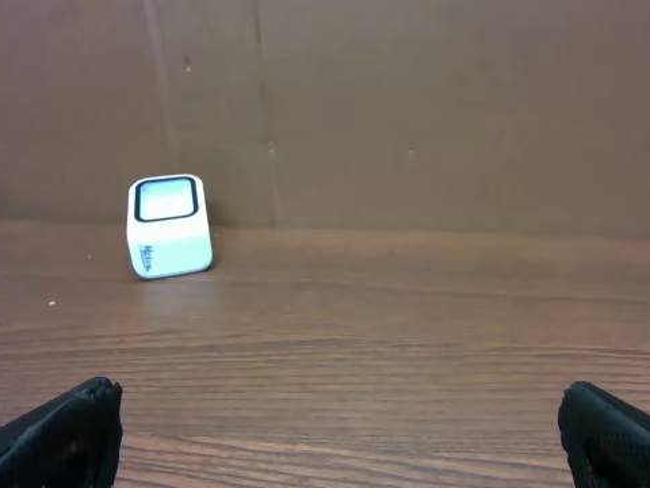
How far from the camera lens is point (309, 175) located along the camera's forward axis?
2.038 feet

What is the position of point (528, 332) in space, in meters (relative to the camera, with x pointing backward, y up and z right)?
(-0.404, -0.084, 0.193)

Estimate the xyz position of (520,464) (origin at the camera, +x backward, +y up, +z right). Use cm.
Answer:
(-28.1, -14.5, 12.9)

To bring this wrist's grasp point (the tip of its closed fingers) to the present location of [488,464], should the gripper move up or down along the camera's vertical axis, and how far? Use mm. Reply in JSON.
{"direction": "down", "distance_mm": 111}

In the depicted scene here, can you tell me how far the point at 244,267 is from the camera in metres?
0.545

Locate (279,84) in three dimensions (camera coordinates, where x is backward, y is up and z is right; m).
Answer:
(-0.572, 0.206, -0.058)

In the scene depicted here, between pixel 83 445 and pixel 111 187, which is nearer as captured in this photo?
pixel 83 445

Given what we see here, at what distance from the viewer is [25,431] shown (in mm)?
72

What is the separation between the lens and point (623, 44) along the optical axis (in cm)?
48.8

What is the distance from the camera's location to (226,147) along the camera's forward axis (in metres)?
0.621

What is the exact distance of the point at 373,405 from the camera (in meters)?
0.334

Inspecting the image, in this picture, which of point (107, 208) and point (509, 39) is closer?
point (509, 39)

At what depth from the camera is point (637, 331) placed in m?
0.396

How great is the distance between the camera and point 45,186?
0.697 meters

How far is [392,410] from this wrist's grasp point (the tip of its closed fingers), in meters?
0.256

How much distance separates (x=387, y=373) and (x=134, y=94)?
0.502 meters

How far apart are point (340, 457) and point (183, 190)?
0.389 m

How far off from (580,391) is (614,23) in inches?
22.13

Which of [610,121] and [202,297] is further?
[610,121]

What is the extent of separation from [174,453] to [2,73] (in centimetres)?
60.1

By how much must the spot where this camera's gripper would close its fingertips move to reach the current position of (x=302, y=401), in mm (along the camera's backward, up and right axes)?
(-248, -88, -22)

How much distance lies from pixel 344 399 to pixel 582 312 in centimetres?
26.6

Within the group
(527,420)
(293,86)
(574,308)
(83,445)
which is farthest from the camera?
(293,86)

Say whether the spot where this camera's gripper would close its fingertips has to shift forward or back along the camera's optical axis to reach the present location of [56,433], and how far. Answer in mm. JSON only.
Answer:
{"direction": "back", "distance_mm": 17}

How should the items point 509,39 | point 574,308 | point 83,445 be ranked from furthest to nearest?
point 509,39 > point 574,308 > point 83,445

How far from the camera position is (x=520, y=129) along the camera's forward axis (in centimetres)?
54.9

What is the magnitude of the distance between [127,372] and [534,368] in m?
0.346
